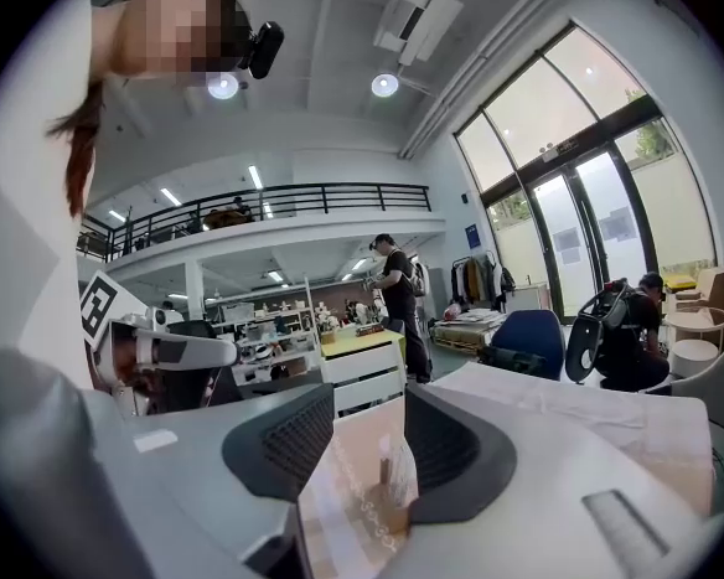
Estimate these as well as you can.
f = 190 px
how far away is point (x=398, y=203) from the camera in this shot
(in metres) 4.236 metres.
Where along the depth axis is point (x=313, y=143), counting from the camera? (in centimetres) 397.4 centimetres.
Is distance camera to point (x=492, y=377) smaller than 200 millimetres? No.
